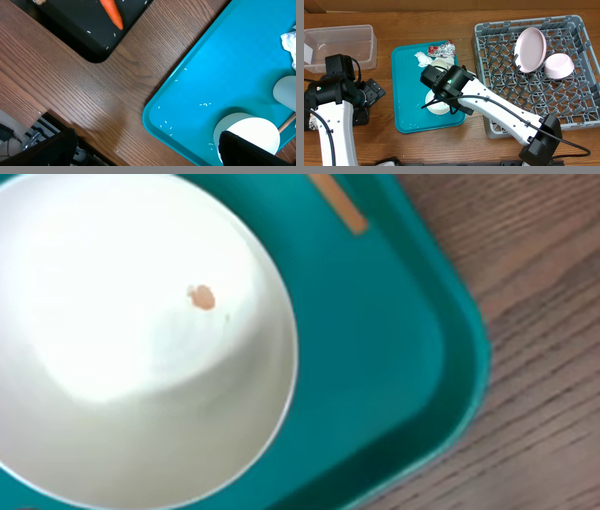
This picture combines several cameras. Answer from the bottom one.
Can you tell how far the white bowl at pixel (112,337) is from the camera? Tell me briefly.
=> Roughly 10.0 inches from the viewpoint.
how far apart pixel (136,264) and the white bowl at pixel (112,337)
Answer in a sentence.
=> I'd say 1.2 inches.
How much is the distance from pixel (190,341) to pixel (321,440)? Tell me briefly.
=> Looks like 2.6 inches.
